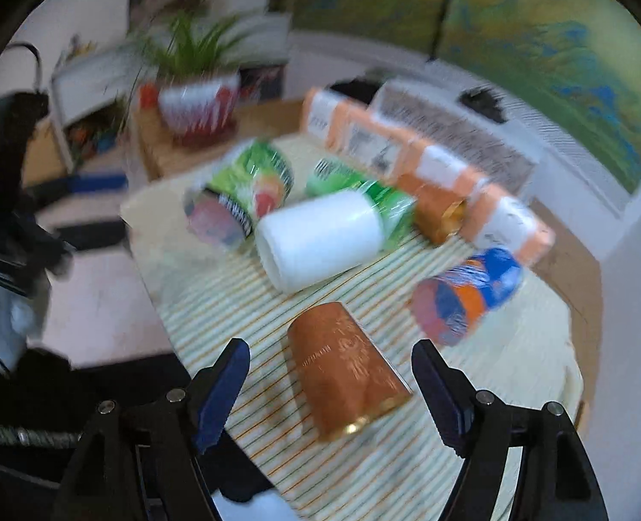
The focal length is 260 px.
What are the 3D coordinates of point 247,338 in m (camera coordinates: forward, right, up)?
(0.215, -0.063, -0.067)

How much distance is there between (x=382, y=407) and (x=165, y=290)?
0.223 metres

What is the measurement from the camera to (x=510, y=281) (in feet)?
0.701

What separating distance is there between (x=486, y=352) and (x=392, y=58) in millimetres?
1943

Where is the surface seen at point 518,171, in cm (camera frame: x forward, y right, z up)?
(69.7, 68.3, 31.9)

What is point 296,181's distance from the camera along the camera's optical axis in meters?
0.366

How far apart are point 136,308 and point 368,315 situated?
115.8 cm

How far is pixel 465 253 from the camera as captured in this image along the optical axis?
314 mm

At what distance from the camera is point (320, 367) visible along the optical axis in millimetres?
153

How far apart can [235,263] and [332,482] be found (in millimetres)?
221

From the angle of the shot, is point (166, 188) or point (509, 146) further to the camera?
point (509, 146)

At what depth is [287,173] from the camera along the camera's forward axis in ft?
0.880

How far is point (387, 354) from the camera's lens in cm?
22.0

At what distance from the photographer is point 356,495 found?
0.138 m

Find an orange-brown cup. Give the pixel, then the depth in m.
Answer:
(343, 368), 0.147 m

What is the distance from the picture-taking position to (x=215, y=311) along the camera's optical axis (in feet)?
0.744

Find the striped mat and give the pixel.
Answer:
[226, 300]

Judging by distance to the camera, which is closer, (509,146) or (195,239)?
(195,239)

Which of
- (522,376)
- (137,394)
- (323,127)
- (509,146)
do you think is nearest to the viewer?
(522,376)
